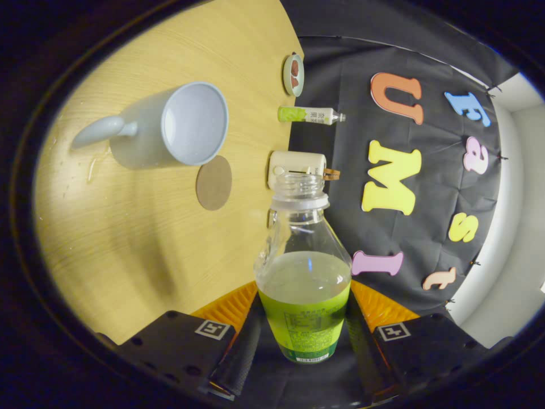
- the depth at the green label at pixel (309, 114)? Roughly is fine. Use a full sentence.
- The depth at the green label at pixel (309, 114) is 493 mm.
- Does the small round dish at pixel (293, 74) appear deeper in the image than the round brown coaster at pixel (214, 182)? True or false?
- true
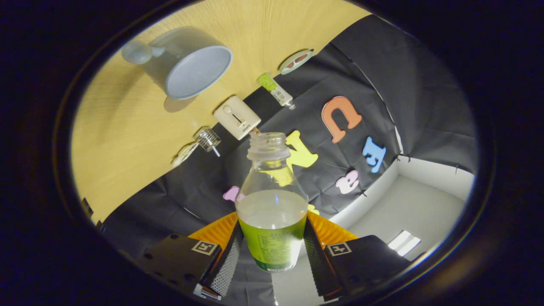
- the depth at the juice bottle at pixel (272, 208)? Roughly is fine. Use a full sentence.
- The depth at the juice bottle at pixel (272, 208) is 94 mm.
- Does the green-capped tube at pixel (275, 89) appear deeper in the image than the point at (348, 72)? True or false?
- false
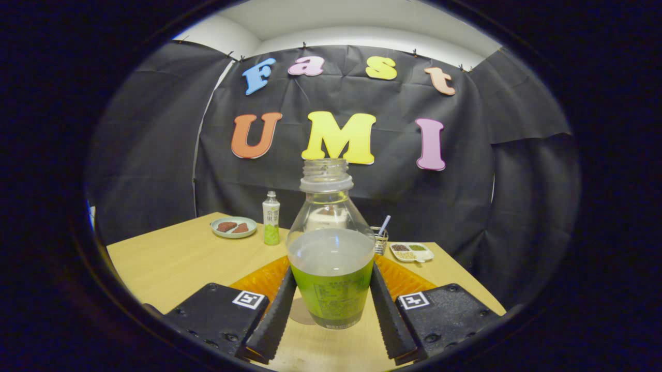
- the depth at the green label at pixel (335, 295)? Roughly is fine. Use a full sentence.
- The depth at the green label at pixel (335, 295) is 93 mm.
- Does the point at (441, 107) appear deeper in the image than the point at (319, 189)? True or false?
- true
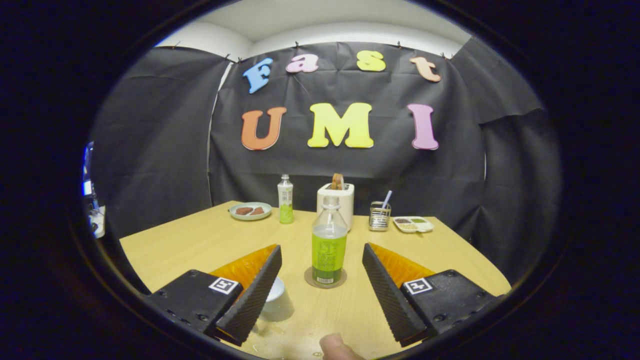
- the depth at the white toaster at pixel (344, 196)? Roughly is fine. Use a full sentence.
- The depth at the white toaster at pixel (344, 196) is 506 mm.
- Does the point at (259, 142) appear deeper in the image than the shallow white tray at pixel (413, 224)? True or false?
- true
